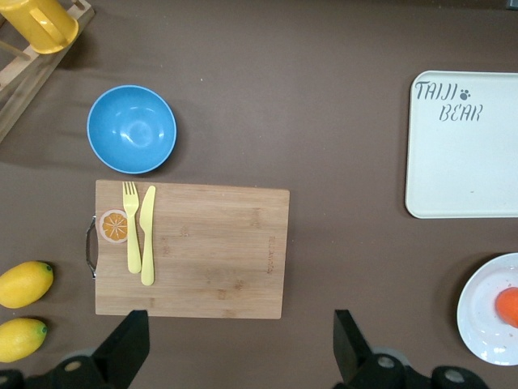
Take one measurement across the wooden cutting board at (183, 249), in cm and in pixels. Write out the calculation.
Physical size ≈ 32.5 cm
Edge pixels: (98, 247), (284, 253)
Size in pixels = sqrt((284 - 98)^2 + (253 - 247)^2) = 186 px
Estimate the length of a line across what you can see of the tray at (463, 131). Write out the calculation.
Physical size ≈ 26.9 cm
Edge pixels: (461, 72), (461, 217)
Size in pixels = 217 - 72 = 145 px
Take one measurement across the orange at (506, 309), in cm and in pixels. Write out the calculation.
Physical size ≈ 6.4 cm
Edge pixels: (506, 288), (506, 322)
Size in pixels = 322 - 288 = 34 px
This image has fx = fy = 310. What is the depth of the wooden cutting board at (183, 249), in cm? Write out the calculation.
Depth = focal length * physical size / size in pixels = 310 * 32.5 / 186 = 54.2 cm
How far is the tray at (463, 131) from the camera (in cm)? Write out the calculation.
Depth = focal length * physical size / size in pixels = 310 * 26.9 / 145 = 57.5 cm
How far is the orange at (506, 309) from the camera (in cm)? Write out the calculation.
Depth = focal length * physical size / size in pixels = 310 * 6.4 / 34 = 58.4 cm
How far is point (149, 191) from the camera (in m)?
0.531
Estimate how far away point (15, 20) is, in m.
0.408
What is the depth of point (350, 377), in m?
0.112
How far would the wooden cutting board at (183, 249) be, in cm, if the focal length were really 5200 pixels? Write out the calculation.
Depth = focal length * physical size / size in pixels = 5200 * 32.5 / 186 = 908.6 cm
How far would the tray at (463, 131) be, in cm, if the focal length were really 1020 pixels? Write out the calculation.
Depth = focal length * physical size / size in pixels = 1020 * 26.9 / 145 = 189.2 cm
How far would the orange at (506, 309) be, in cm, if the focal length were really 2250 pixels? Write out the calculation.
Depth = focal length * physical size / size in pixels = 2250 * 6.4 / 34 = 423.5 cm
